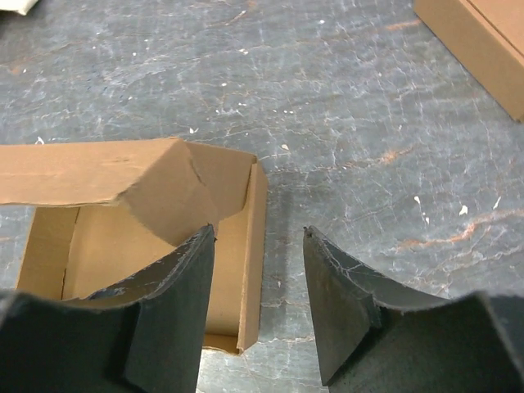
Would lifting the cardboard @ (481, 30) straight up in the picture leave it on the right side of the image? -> yes
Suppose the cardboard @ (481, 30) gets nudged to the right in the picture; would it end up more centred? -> no
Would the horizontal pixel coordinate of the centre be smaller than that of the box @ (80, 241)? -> no
